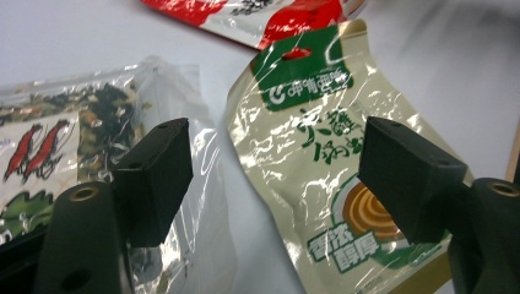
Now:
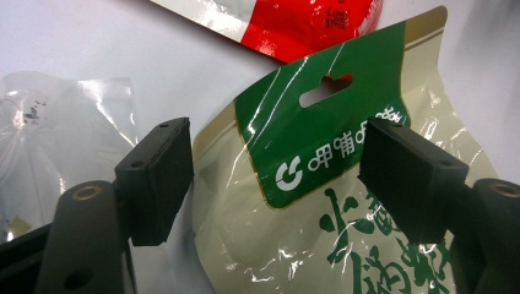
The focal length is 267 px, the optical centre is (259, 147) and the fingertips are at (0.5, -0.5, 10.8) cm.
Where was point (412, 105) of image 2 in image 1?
[354, 71]
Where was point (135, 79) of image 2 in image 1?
[200, 65]
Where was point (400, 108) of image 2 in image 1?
[345, 71]
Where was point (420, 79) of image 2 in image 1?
[358, 57]
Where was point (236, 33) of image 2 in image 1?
[255, 43]
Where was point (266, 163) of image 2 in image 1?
[264, 86]
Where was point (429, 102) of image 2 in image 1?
[366, 71]
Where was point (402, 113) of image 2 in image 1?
[347, 74]
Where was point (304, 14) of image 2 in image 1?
[291, 30]
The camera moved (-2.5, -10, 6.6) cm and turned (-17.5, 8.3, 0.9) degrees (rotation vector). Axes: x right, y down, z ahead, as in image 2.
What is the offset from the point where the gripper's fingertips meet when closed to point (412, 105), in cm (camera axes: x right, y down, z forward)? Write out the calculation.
In image 1: (354, 71)
Lens distortion: small
With the camera's turn undone = (354, 71) rotated by (17.5, -8.3, -0.9) degrees = (321, -25)
Shift in y = -25 − 105 = -130 px
Pixels from centre = -25 − 147 = -172 px
Depth = (focal length × move down − pixels from centre × move ahead) ÷ shift = (267 × (-10) − (-172) × 6.6) ÷ (-130) = (-2670 − (-1135.2)) ÷ (-130) = -1534.8 ÷ (-130) = 11.8 cm
Right of the camera = (x − centre x) × depth ÷ focal length = (412 − 259) × 11.8 ÷ 267 = 6.8 cm
Down from the camera = (y − centre y) × depth ÷ focal length = (105 − 147) × 11.8 ÷ 267 = -1.9 cm
Offset = (right, down, depth) − fingertips = (6.8, -1.9, 11.8) − (0.5, -0.5, 10.8) = (6.3, -1.4, 1.0) cm
Between the fingers? no
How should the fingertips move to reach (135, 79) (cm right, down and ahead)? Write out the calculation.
In image 1: (200, 65)
Lens distortion: small
With the camera's turn undone = (200, 65) rotated by (17.5, -8.3, -0.9) degrees = (141, -43)
Shift in y = -43 − 79 = -122 px
Pixels from centre = -43 − 147 = -190 px
Depth = (focal length × move down − pixels from centre × move ahead) ÷ shift = (267 × (-10) − (-190) × 6.6) ÷ (-122) = (-2670 − (-1254)) ÷ (-122) = -1416 ÷ (-122) = 11.6 cm
Right of the camera = (x − centre x) × depth ÷ focal length = (135 − 259) × 11.6 ÷ 267 = -5.4 cm
Down from the camera = (y − centre y) × depth ÷ focal length = (79 − 147) × 11.6 ÷ 267 = -3.0 cm
Offset = (right, down, depth) − fingertips = (-5.4, -3.0, 11.6) − (0.5, -0.5, 10.8) = (-5.9, -2.5, 0.8) cm
Between the fingers? no
